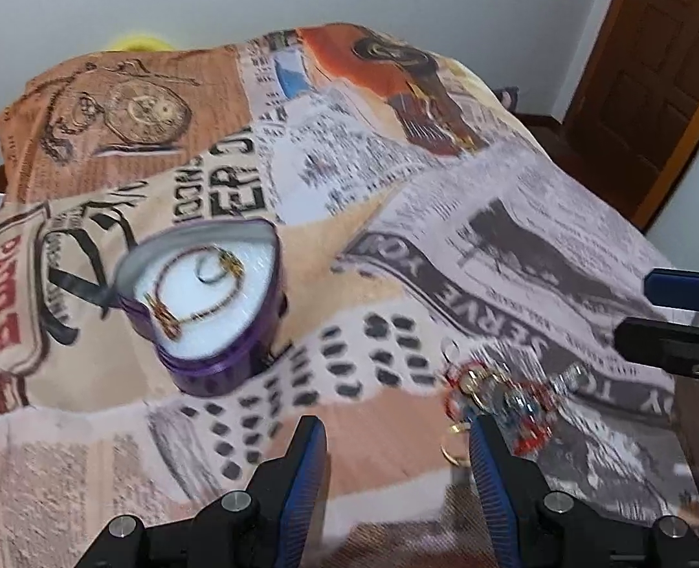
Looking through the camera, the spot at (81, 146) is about 393 mm away.
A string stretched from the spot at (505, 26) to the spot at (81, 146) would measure 1778 mm.
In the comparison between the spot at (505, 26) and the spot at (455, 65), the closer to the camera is the spot at (455, 65).
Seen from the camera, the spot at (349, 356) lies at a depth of 174 mm.
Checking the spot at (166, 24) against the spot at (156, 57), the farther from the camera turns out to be the spot at (166, 24).
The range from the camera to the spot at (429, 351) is 181 mm.
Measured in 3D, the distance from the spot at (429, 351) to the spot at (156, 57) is 674 mm.
